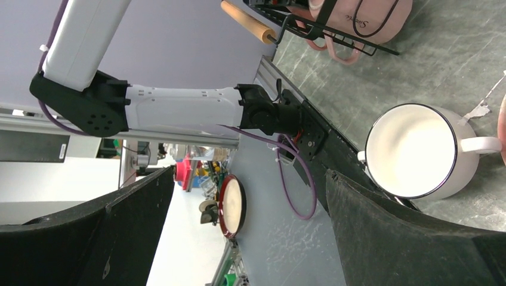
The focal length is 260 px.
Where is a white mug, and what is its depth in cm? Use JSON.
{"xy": [424, 146], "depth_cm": 31.6}
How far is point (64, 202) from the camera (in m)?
2.744
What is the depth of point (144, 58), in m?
0.676
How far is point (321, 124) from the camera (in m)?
0.495
